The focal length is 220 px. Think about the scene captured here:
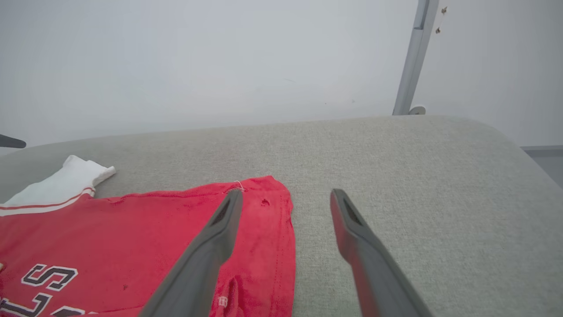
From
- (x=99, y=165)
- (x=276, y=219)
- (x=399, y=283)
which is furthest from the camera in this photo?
(x=99, y=165)

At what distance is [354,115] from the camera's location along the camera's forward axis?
56.8 cm

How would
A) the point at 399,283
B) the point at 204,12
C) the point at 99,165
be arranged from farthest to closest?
the point at 204,12
the point at 99,165
the point at 399,283

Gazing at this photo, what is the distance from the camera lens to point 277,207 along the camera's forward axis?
0.799 feet

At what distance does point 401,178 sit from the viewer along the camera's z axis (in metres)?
0.267

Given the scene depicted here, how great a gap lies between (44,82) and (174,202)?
59.6 cm

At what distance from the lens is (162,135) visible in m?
0.422

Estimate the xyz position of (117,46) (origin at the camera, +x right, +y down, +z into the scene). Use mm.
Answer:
(-366, -249, 466)

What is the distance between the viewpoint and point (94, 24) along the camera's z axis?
0.435 metres

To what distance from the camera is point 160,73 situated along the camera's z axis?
0.512 meters

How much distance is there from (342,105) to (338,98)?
2.3 cm

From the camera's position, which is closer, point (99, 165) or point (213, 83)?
point (99, 165)

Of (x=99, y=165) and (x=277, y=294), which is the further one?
(x=99, y=165)

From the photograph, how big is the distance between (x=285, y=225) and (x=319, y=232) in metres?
0.036

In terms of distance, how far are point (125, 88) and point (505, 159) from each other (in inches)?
30.04

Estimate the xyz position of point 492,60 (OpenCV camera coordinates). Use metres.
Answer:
(0.530, -0.243, 0.512)

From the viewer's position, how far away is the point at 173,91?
541 mm

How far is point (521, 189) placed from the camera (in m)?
0.238

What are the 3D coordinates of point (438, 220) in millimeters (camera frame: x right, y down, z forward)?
(164, 66, 219)

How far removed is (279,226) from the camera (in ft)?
0.744

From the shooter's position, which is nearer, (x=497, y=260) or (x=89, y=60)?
(x=497, y=260)

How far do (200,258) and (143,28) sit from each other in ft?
1.810

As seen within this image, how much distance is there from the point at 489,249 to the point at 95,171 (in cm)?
50.8
